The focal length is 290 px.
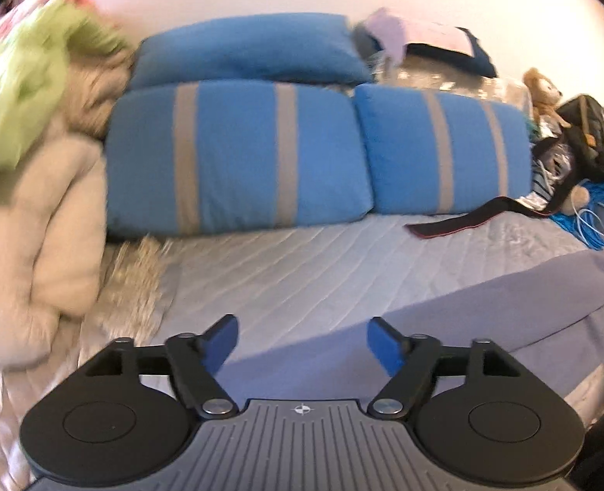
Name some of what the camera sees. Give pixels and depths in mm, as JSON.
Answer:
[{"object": "grey garment", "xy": [478, 315], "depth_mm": 357}, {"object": "quilted bedspread", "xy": [304, 256], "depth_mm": 536}]

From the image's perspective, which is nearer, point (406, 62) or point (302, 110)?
point (302, 110)

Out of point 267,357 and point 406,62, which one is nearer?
point 267,357

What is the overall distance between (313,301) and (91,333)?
1.088 feet

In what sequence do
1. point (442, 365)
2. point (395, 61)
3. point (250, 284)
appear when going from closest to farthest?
point (442, 365)
point (250, 284)
point (395, 61)

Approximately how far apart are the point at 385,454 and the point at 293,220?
0.58 m

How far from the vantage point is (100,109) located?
19.12 inches

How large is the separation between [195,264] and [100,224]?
0.20 metres

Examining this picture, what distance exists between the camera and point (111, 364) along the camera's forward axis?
77 millimetres

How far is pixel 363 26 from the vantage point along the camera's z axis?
753 millimetres

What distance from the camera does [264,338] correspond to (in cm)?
35.6

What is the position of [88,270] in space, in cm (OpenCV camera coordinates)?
(-35.5, 3.8, 38.0)

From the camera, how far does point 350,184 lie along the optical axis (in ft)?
2.02

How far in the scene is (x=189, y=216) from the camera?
21.50 inches

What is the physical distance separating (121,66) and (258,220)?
0.63m

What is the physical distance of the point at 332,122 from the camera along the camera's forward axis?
23.72 inches

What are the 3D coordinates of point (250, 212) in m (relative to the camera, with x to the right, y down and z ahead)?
(-0.105, -0.067, 0.579)

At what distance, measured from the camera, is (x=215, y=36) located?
1.900ft
